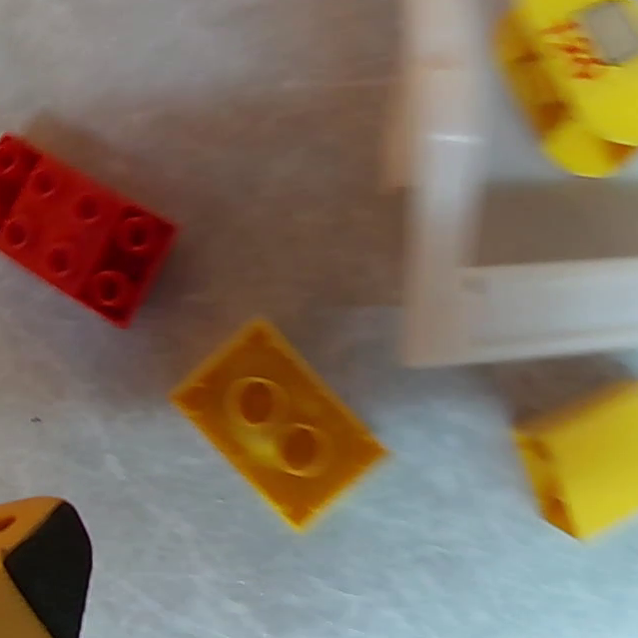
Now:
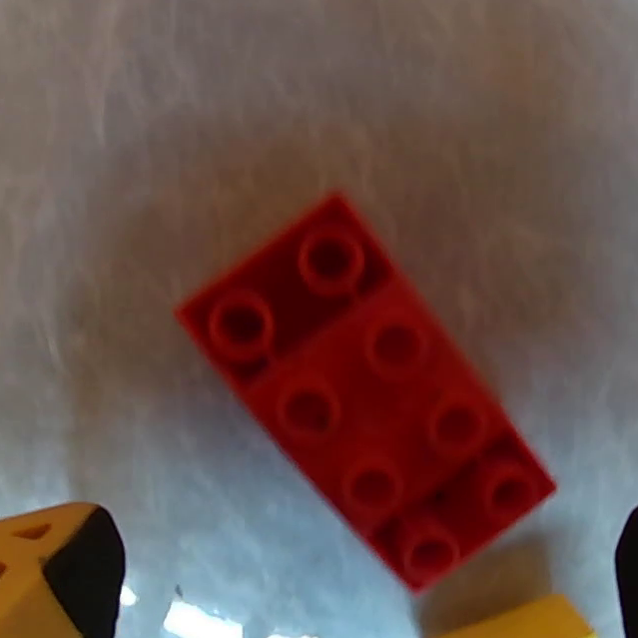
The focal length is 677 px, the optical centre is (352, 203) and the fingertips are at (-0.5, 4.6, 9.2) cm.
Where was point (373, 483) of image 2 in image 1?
[61, 259]
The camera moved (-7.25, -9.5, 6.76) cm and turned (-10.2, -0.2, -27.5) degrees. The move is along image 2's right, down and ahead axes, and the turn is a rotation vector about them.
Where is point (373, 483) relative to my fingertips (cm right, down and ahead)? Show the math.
Same point in image 1: (61, 259)
Lens distortion: small
Corrected for the turn = (61, 259) rotated by (10.2, 0.2, 27.5) degrees = (94, 0)
Shift in y = 0 - 483 = -483 px
Pixels from centre = 0 - 203 = -203 px
Depth = (focal length · move down - pixels from centre · move ahead) / shift = (677 · (-9.5) - (-203) · 6.76) / (-483) = (-6431.5 - (-1372.28)) / (-483) = -5059.22 / (-483) = 10.5 cm
Right of the camera ≈ 0.4 cm
Down from the camera ≈ 4.6 cm
Offset = (right, down, depth) - fingertips = (0.4, 4.6, 10.5) - (-0.5, 4.6, 9.2) = (0.9, 0.0, 1.3) cm
Would the fingertips close on that exact spot? maybe
